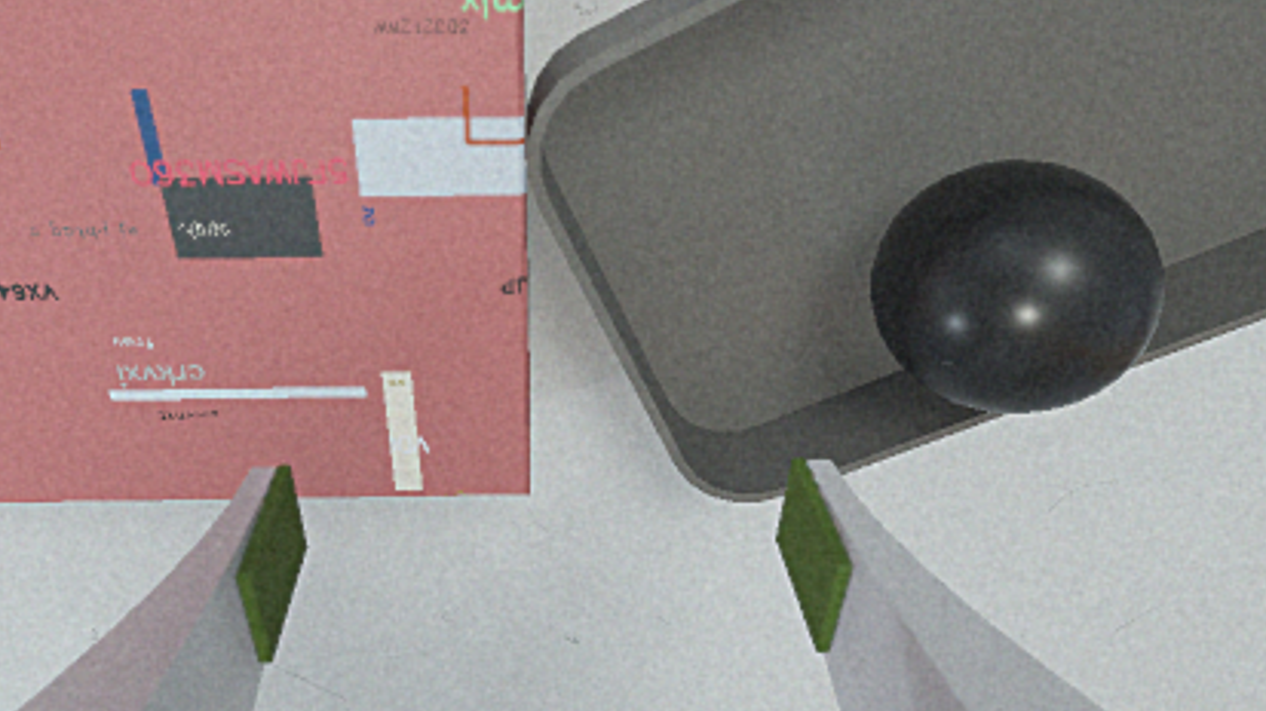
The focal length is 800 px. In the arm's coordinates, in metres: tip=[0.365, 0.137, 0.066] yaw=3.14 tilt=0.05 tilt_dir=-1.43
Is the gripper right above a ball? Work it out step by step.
Ball: pixel (1016, 286)
Going straight down, the gripper lands at: (538, 313)
Offset right in the picture ≈ 0.069 m
Offset up in the picture ≈ 0.026 m
Picture right, in the arm's axes = (cos(yaw), sin(yaw)) = (cos(3.14), sin(3.14)) = (-1.000, 0.002)
Picture up, in the arm's axes = (-sin(yaw), cos(yaw)) = (-0.002, -1.000)
Move = offset right × picture right + offset up × picture up = 0.069 × (-1.000, 0.002) + 0.026 × (-0.002, -1.000) = (-0.069, -0.026) m
Goal = tip + move = (0.365, 0.137) + (-0.069, -0.026) = (0.296, 0.111) m
Length of the move = √((-0.069)² + (-0.026)²) = 0.074 m
Lined up (within 0.02 m)? 0.074 ≥ 0.02, so no
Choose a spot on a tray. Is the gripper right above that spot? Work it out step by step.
Tray: pixel (991, 32)
Going straight down, the gripper lands at: (538, 313)
Offset right in the picture ≈ 0.078 m
Offset up in the picture ≈ 0.055 m
Picture right, in the arm's axes = (cos(yaw), sin(yaw)) = (cos(3.14), sin(3.14)) = (-1.000, 0.002)
Picture up, in the arm's axes = (-sin(yaw), cos(yaw)) = (-0.002, -1.000)
Move = offset right × picture right + offset up × picture up = 0.078 × (-1.000, 0.002) + 0.055 × (-0.002, -1.000) = (-0.078, -0.055) m
Goal = tip + move = (0.365, 0.137) + (-0.078, -0.055) = (0.287, 0.082) m
Length of the move = √((-0.078)² + (-0.055)²) = 0.095 m
Lined up (within 0.02 m)? 0.095 ≥ 0.02, so no
